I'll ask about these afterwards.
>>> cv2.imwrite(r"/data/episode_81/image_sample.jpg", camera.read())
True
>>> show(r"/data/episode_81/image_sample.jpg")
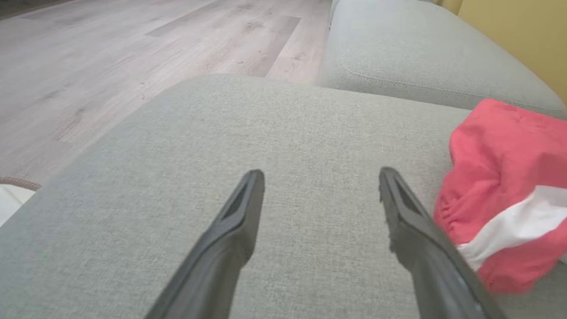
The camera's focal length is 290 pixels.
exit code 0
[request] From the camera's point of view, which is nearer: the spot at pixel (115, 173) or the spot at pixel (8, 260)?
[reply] spot at pixel (8, 260)
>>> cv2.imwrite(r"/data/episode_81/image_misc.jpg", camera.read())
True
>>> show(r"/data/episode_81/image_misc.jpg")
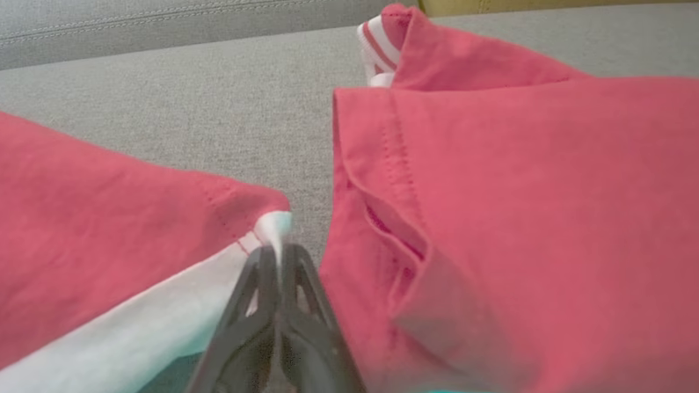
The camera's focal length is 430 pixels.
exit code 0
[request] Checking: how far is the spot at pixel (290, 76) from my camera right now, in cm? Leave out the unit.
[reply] 23.8
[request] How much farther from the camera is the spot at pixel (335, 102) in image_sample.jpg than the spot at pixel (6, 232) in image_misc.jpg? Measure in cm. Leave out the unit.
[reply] 30.1
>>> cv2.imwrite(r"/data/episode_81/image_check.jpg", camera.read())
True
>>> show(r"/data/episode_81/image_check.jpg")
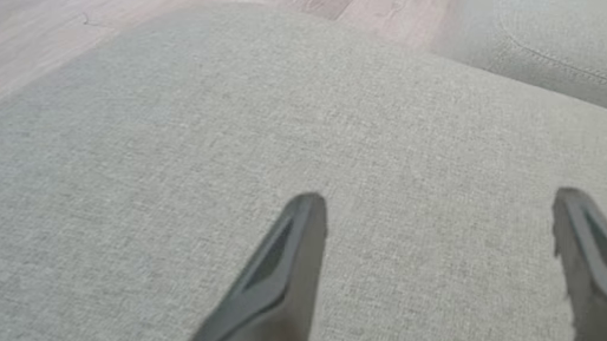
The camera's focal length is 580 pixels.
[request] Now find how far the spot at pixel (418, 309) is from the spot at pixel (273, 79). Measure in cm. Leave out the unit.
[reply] 18.3
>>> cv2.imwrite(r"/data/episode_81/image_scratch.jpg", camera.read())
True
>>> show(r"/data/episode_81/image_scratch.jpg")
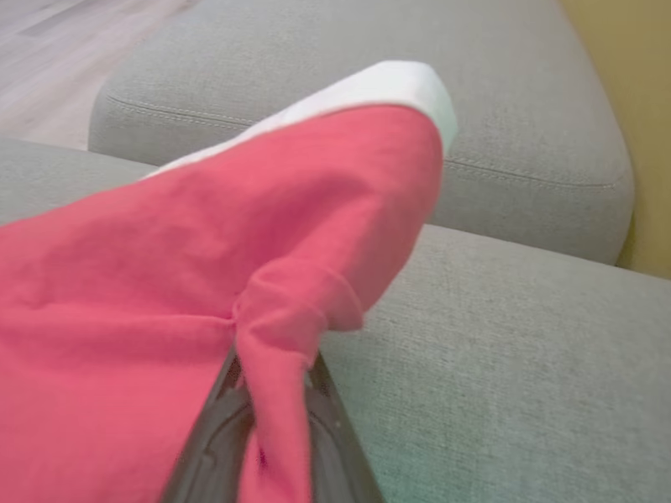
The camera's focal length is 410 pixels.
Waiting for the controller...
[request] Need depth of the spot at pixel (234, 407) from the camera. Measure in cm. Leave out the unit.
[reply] 7.1
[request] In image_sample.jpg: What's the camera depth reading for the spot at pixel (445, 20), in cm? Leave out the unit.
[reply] 98.6
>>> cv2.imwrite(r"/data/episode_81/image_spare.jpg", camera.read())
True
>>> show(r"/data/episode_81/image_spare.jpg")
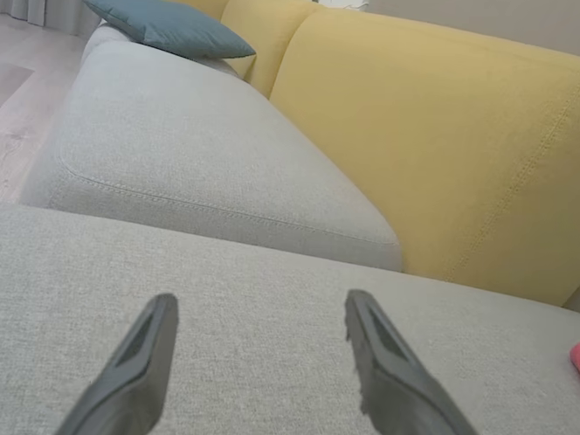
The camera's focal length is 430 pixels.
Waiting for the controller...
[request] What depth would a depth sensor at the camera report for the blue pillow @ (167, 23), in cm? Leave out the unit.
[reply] 150.3
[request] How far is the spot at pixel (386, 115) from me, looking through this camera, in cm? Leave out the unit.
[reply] 92.0
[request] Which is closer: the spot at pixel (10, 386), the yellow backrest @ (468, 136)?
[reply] spot at pixel (10, 386)
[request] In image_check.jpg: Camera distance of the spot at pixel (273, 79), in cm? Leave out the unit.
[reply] 35.8
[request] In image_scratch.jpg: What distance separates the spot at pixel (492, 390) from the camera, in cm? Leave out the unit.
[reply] 16.6
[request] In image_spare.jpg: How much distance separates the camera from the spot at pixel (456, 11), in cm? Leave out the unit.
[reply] 131.2
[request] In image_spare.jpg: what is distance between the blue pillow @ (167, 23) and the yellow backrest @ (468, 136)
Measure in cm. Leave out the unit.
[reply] 118.5
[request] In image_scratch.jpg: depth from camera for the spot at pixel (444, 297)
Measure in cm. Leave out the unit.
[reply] 20.5
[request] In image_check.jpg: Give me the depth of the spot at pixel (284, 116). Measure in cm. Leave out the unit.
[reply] 32.5
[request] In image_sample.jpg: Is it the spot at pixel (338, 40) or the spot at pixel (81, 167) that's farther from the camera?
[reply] spot at pixel (338, 40)
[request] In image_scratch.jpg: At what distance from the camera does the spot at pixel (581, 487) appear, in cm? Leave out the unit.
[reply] 14.1
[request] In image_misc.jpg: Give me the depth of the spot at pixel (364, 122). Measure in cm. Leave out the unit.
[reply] 12.5
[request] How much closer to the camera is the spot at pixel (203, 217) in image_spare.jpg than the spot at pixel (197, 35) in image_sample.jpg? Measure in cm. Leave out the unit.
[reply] 113.5
